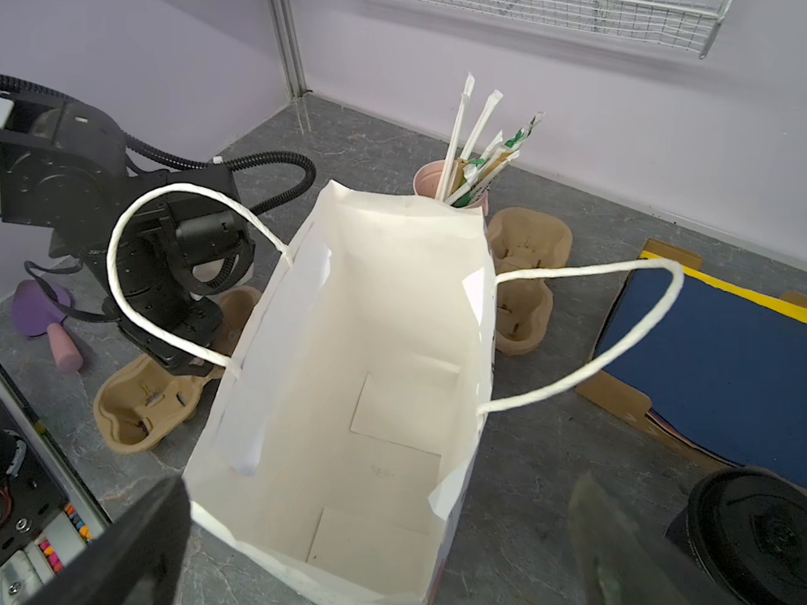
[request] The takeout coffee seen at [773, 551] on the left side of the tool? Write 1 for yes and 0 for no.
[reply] 0
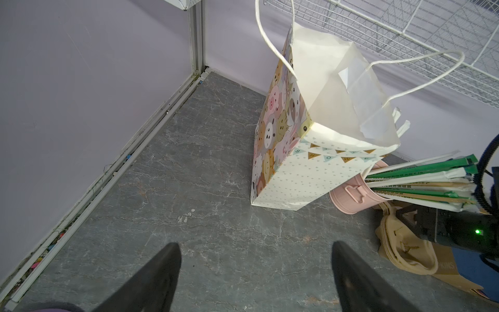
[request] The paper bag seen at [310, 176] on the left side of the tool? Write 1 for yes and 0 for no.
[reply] 0
